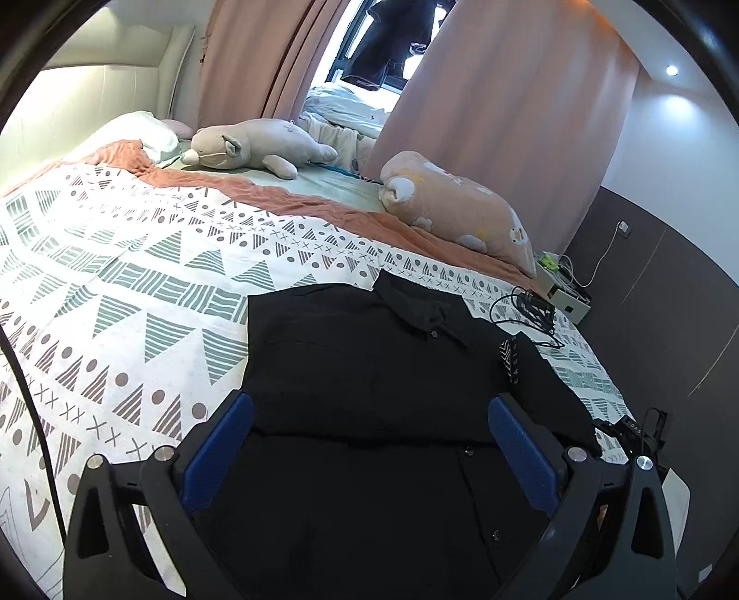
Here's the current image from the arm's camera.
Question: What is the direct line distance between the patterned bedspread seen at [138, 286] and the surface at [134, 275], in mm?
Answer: 28 millimeters.

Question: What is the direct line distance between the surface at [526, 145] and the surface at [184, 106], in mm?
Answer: 1762 millimeters.

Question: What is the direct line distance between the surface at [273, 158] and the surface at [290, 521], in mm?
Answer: 1006 millimeters.

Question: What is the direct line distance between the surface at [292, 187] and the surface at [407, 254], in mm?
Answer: 443 millimeters.

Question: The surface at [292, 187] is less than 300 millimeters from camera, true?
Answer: No.

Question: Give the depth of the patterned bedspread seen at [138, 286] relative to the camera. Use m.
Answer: 0.283 meters.

